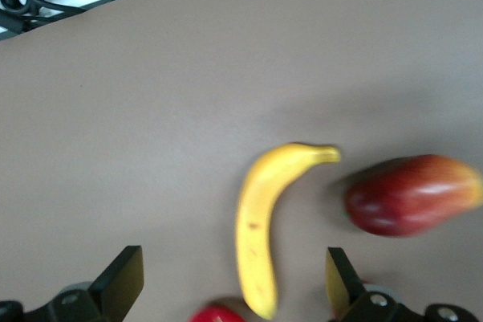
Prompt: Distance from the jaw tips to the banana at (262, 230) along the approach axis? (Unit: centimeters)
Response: The banana at (262, 230): 13.8 centimeters.

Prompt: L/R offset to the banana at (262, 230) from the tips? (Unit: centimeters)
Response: Roughly 1.9 centimeters to the right for the banana at (262, 230).

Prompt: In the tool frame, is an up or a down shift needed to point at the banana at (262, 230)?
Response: To aim directly at the banana at (262, 230), the end effector must shift, in its own frame, down.

